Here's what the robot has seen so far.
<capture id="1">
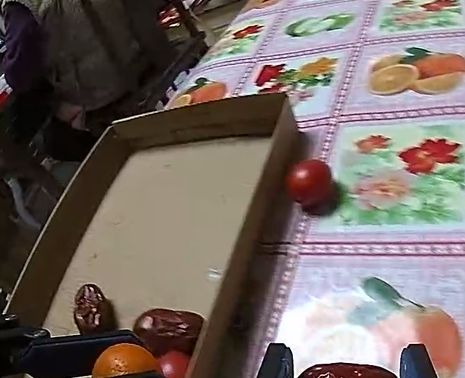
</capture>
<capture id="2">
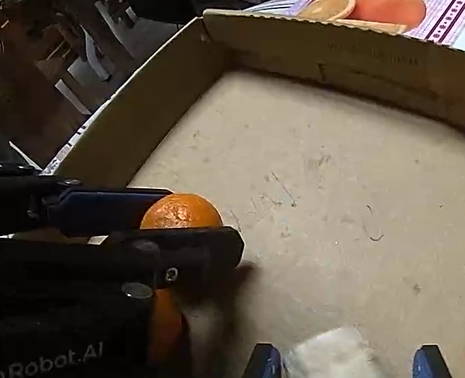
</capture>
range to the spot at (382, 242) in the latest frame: 0.15m
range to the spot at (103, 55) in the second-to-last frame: 1.24m
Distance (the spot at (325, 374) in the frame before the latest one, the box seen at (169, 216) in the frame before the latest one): 0.25m
